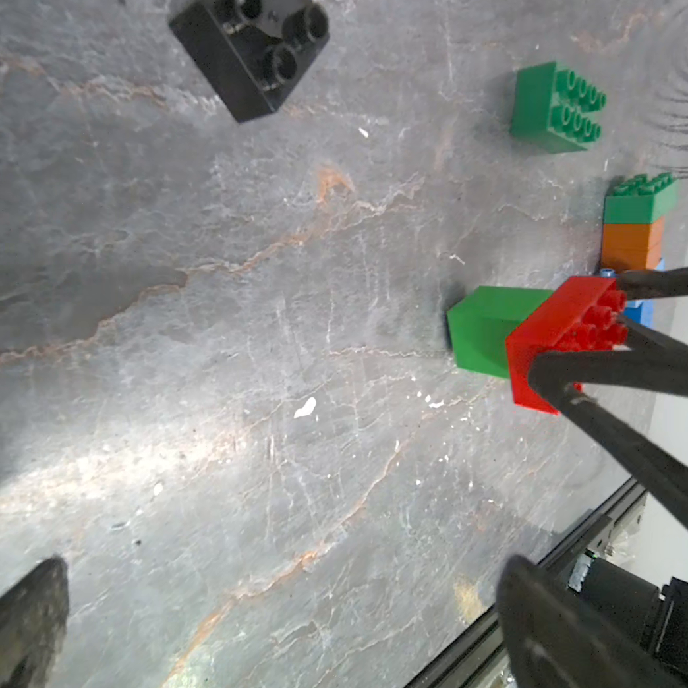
To aim the arm at the green square brick at (x=642, y=199), jog it 27 cm to the right and 2 cm up.
Counting only the direction the gripper points, the green square brick at (x=642, y=199) is ahead of the jaw tips by 27 cm.
